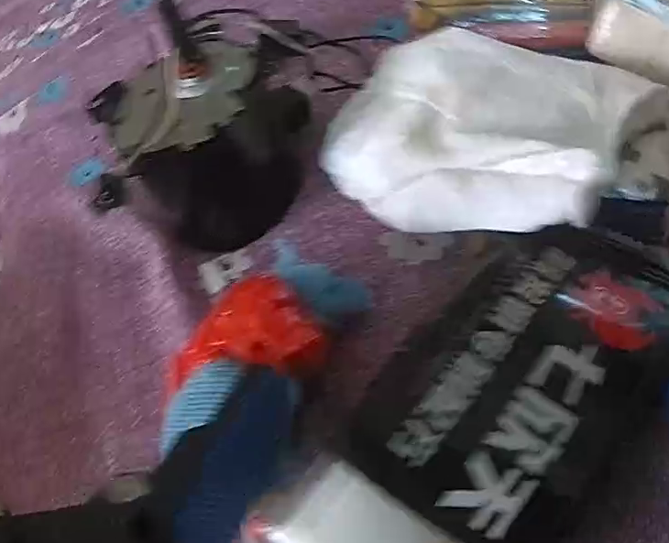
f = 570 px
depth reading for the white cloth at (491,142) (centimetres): 13.9
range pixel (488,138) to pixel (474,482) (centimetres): 8.6
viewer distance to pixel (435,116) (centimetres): 15.2
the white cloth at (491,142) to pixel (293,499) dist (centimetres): 9.9
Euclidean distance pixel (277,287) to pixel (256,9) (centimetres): 21.8
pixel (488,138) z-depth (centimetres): 14.0
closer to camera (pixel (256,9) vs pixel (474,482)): pixel (474,482)
